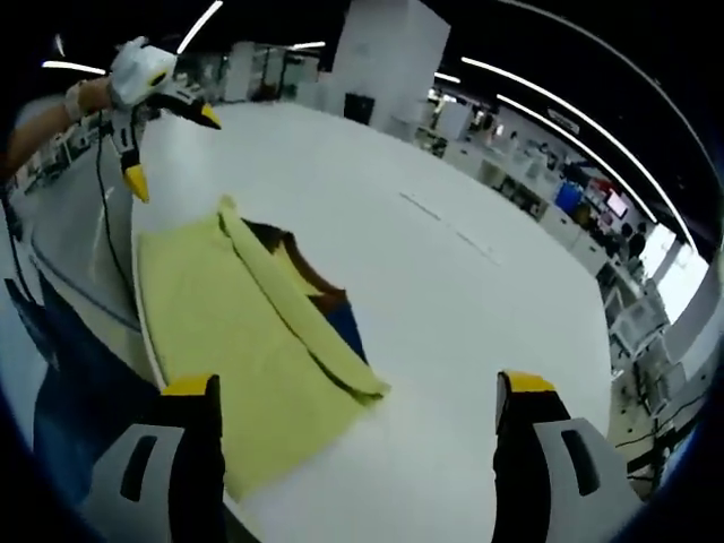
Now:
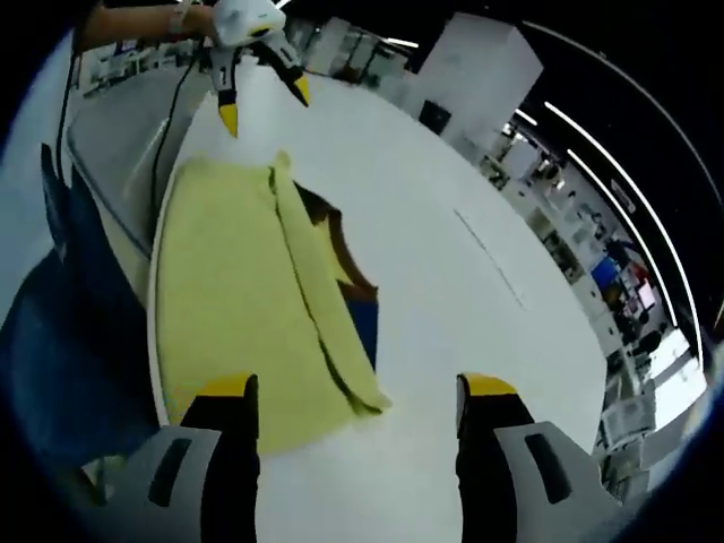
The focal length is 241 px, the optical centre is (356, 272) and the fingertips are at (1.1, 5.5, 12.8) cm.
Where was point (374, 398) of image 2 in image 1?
[373, 386]
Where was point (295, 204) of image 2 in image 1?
[250, 239]
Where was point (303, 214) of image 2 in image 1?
[259, 246]
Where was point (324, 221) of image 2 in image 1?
[279, 246]
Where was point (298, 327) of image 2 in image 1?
[286, 348]
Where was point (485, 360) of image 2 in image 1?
[475, 325]
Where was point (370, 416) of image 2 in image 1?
[375, 402]
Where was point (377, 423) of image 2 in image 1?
[383, 407]
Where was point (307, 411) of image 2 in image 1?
[318, 417]
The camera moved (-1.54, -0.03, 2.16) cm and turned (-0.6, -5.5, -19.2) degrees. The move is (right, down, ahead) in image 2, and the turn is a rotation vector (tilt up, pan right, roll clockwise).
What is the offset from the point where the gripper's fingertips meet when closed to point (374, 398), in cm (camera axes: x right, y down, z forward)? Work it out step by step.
In image 1: (373, 386)
Lens distortion: too large to triangulate
Depth by eye ≈ 19.0 cm
Right of the camera ≈ 1.5 cm
Down from the camera ≈ 11.0 cm
Offset = (right, down, depth) − fingertips = (1.5, 11.0, 19.0) − (1.1, 5.5, 12.8) = (0.4, 5.5, 6.2) cm
Is that point where the fingertips would close? no
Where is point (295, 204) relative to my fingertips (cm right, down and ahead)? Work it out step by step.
In image 1: (250, 239)
Lens distortion: small
Without the rotation = (250, 239) rotated by (0.6, 5.5, 19.2) degrees = (292, 209)
Parallax in y = 209 − 204 = 5 px, too small to triangulate
Depth by eye ≈ 30.6 cm
Right of the camera ≈ -8.2 cm
Down from the camera ≈ -9.2 cm
Offset = (right, down, depth) − fingertips = (-8.2, -9.2, 30.6) − (1.1, 5.5, 12.8) = (-9.3, -14.7, 17.8) cm
Is that point where the fingertips would close? no
